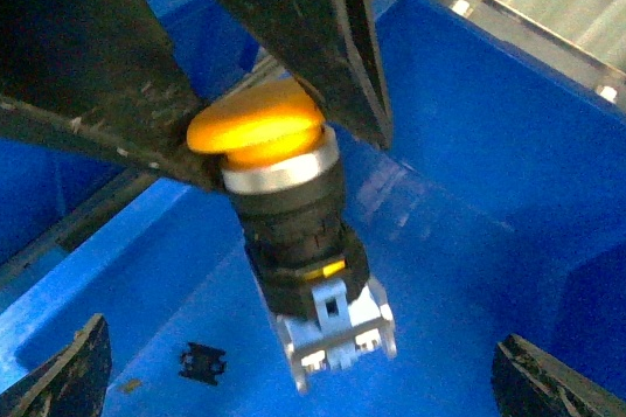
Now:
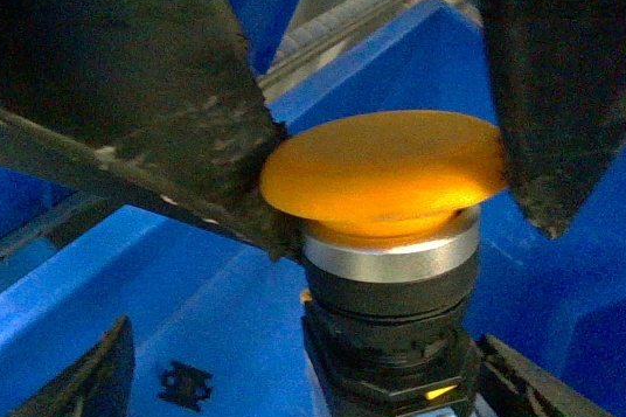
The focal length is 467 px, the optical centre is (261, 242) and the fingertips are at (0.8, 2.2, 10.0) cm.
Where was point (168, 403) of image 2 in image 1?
[189, 380]
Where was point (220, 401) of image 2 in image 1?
[233, 373]
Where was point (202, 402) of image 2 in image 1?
[219, 376]
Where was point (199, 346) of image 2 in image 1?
[211, 327]
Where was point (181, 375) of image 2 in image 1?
[197, 354]
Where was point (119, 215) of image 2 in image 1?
[125, 212]
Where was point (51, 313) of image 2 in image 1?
[80, 298]
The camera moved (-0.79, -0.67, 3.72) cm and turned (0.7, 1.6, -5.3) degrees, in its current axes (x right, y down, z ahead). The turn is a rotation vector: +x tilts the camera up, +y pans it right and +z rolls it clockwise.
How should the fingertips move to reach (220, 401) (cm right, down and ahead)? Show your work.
Match in image 1: (233, 373)
Lens distortion: small
Without the rotation = (233, 373) rotated by (-0.7, -1.6, 5.3) degrees = (207, 376)
Parallax in y = 376 - 401 = -25 px
Pixels from centre = 376 - 242 = 134 px
Depth = (focal length * move down - pixels from centre * move ahead) / parallax = (467 * (-0.67) - 134 * 3.72) / (-25) = (-312.89 - 498.48) / (-25) = -811.37 / (-25) = 32.5 cm
Right of the camera = (x - centre x) * depth / focal length = (220 - 261) * 32.5 / 467 = -2.9 cm
Down from the camera = (y - centre y) * depth / focal length = (401 - 242) * 32.5 / 467 = 11.1 cm
Offset = (right, down, depth) - fingertips = (-2.9, 11.1, 32.5) - (0.8, 2.2, 10.0) = (-3.7, 8.9, 22.5) cm
Is that point where the fingertips would close? no
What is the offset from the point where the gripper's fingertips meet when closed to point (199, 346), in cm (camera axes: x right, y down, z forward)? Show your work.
Match in image 1: (211, 327)
Lens distortion: small
Without the rotation = (211, 327) rotated by (-0.7, -1.6, 5.3) degrees = (190, 328)
Parallax in y = 328 - 346 = -18 px
Pixels from centre = 328 - 242 = 86 px
Depth = (focal length * move down - pixels from centre * move ahead) / parallax = (467 * (-0.67) - 86 * 3.72) / (-18) = (-312.89 - 319.92) / (-18) = -632.81 / (-18) = 35.2 cm
Right of the camera = (x - centre x) * depth / focal length = (199 - 261) * 35.2 / 467 = -4.7 cm
Down from the camera = (y - centre y) * depth / focal length = (346 - 242) * 35.2 / 467 = 7.8 cm
Offset = (right, down, depth) - fingertips = (-4.7, 7.8, 35.2) - (0.8, 2.2, 10.0) = (-5.5, 5.6, 25.2) cm
Is that point where the fingertips would close? no
